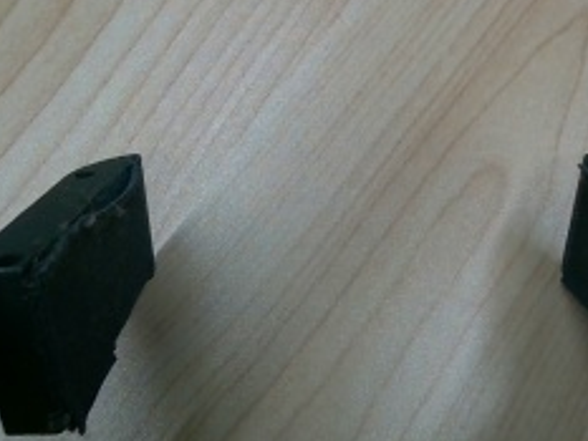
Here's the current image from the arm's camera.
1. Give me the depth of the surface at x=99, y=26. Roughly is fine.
127 millimetres
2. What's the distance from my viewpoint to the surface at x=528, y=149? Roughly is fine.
110 millimetres
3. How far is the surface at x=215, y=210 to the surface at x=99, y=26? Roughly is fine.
55 millimetres
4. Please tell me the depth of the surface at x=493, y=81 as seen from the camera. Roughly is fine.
117 millimetres
